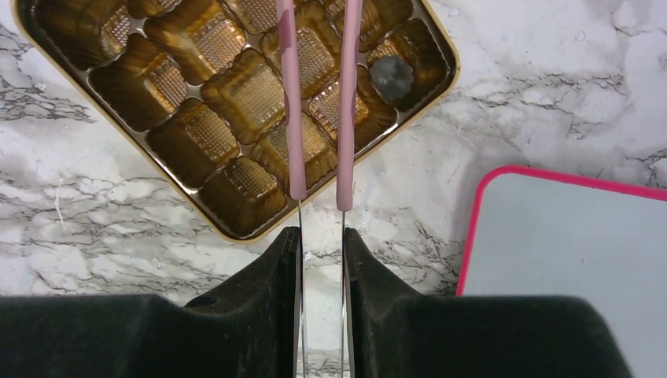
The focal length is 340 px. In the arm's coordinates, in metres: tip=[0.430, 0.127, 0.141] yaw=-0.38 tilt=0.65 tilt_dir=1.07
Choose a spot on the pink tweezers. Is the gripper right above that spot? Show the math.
Pink tweezers: pixel (292, 118)
Spot straight below the gripper: (317, 196)
Offset right in the image: about -0.011 m
Offset up in the image: about 0.050 m
Image right, in the arm's axes = (cos(yaw), sin(yaw)) = (cos(-0.38), sin(-0.38)) = (0.929, -0.371)
Image up, in the arm's axes = (-sin(yaw), cos(yaw)) = (0.371, 0.929)
Move = offset right * image right + offset up * image up = -0.011 * (0.929, -0.371) + 0.050 * (0.371, 0.929) = (0.008, 0.051) m
Goal = tip + move = (0.430, 0.127) + (0.008, 0.051) = (0.438, 0.178) m
Distance to move = sqrt(0.008^2 + 0.051^2) = 0.052 m
Lined up (within 0.02 m)? 0.052 >= 0.02, so no
